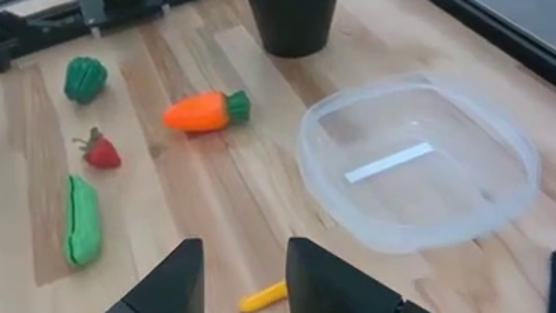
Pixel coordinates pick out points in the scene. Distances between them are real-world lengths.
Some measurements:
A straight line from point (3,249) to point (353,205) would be 324 millimetres long.
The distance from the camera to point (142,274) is 405 millimetres.
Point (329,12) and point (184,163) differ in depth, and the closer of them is point (184,163).
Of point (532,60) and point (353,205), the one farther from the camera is point (532,60).
